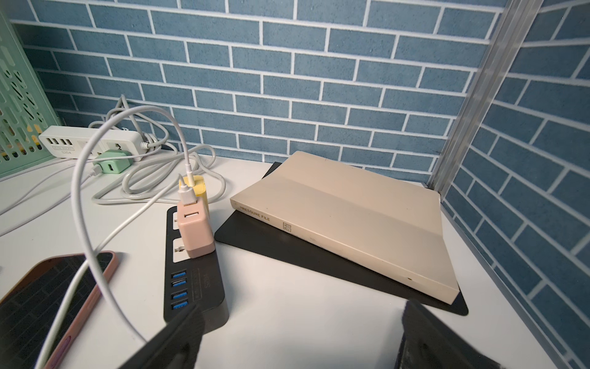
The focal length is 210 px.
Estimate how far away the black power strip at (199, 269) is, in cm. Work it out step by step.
Physical size ≈ 5.4 cm
Endpoints: (165, 268), (220, 270)
Apparent size = sqrt((220 - 165)^2 + (270 - 268)^2) = 55 px
Distance from the camera = focal length * physical size / apparent size = 210 * 5.4 / 55 = 20.6 cm
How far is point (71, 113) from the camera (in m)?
0.53
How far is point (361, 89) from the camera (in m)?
0.42
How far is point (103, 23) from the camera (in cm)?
42.2
